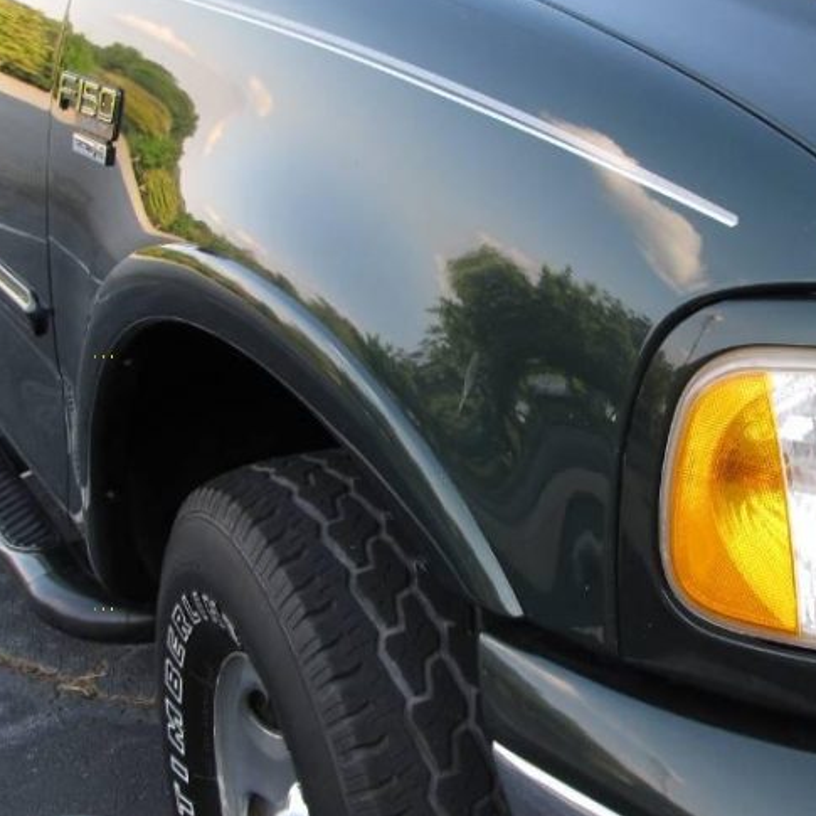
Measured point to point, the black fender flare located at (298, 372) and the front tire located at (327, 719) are 0.3 m apart.
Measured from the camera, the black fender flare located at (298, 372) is 1.9 m away.
